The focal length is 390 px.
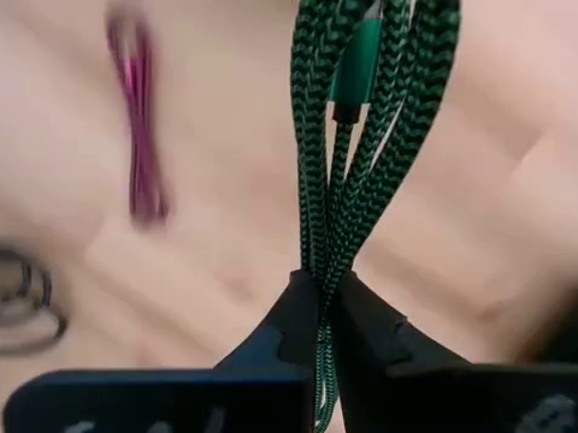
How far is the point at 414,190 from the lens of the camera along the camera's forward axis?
289mm

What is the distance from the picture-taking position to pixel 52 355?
298mm

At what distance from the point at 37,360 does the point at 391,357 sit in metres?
0.328

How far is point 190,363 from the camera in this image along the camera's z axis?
30.1 centimetres

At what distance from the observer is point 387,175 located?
0.283 feet

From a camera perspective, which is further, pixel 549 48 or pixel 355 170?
pixel 549 48

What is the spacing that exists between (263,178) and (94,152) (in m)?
0.123

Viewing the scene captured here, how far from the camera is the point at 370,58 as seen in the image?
0.085 m

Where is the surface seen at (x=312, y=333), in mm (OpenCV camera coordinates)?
(4, 21, 70)

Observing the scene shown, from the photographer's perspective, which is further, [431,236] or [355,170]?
[431,236]

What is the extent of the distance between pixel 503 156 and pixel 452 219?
5.9 centimetres

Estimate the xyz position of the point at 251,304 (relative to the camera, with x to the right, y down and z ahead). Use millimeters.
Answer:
(-29, 67, 296)

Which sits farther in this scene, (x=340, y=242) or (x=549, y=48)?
(x=549, y=48)

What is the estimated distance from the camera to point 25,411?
0.116 feet

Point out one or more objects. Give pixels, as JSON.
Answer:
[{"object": "folded green braided USB-C cable", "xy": [369, 132]}]

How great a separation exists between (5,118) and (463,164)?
33.2 cm

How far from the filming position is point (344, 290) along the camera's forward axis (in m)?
0.091

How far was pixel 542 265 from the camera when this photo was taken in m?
0.299
